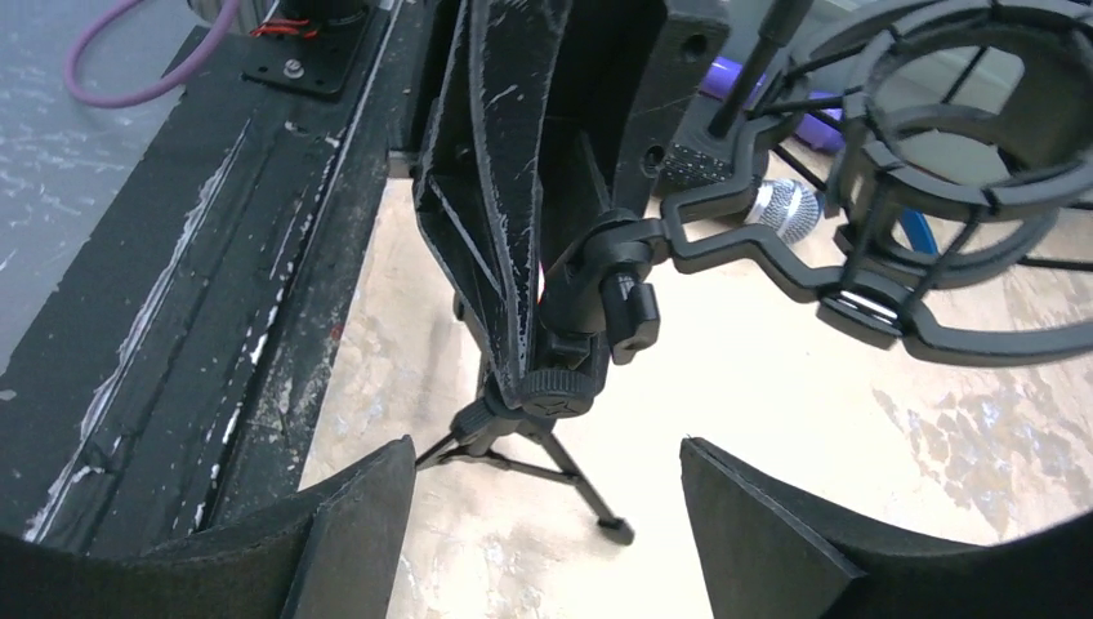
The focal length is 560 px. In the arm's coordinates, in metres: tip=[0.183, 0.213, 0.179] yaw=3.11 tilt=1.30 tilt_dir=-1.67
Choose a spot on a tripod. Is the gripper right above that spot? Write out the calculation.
Tripod: at (487, 419)
Spot straight below the gripper: (478, 557)
Error right in the picture ≈ -0.009 m
Error up in the picture ≈ 0.037 m
Picture right, in the arm's axes = (cos(yaw), sin(yaw)) = (cos(3.11), sin(3.11)) = (-1.000, 0.032)
Picture up, in the arm's axes = (-sin(yaw), cos(yaw)) = (-0.032, -1.000)
Move = error right × picture right + error up × picture up = -0.009 × (-1.000, 0.032) + 0.037 × (-0.032, -1.000) = (0.008, -0.037) m
Goal = tip + move = (0.183, 0.213) + (0.008, -0.037) = (0.191, 0.176) m
Distance to move = √(0.008² + (-0.037)²) = 0.038 m
Lined up (within 0.02 m)? 0.038 ≥ 0.02, so no
